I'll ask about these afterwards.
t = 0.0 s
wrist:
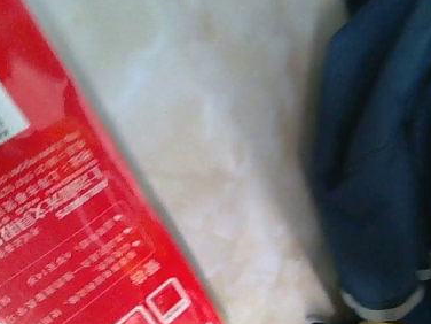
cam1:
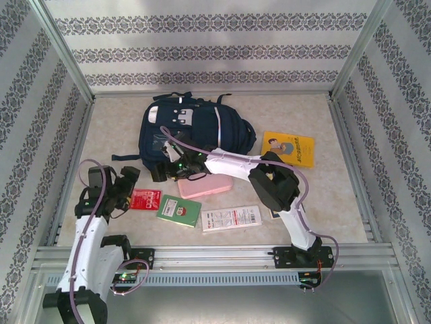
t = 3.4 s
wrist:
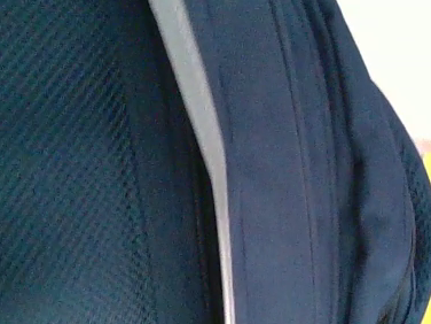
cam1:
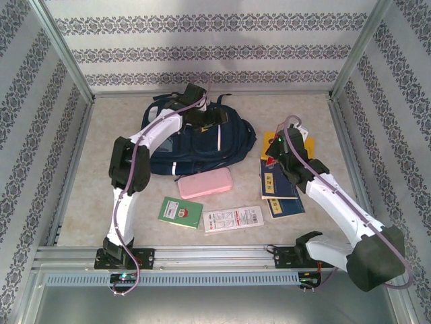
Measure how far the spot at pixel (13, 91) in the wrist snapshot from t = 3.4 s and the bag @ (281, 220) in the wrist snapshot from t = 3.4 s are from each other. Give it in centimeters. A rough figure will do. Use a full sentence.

Measured in 3D, the distance from the spot at pixel (13, 91) in the wrist snapshot from t = 3.4 s to the bag @ (281, 220) in the wrist snapshot from t = 3.4 s is 9 centimeters.

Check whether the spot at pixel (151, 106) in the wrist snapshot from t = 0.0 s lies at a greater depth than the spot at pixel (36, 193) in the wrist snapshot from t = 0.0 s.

Yes

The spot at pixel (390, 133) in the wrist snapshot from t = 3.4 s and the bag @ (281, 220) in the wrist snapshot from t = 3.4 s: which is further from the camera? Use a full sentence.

Comparing the bag @ (281, 220) in the wrist snapshot from t = 3.4 s and the spot at pixel (390, 133) in the wrist snapshot from t = 3.4 s, the more distant object is the spot at pixel (390, 133) in the wrist snapshot from t = 3.4 s.

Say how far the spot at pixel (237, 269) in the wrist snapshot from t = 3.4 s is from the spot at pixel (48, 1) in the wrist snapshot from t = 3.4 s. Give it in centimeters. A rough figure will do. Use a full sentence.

The distance separating the spot at pixel (237, 269) in the wrist snapshot from t = 3.4 s and the spot at pixel (48, 1) in the wrist snapshot from t = 3.4 s is roughly 9 centimeters.

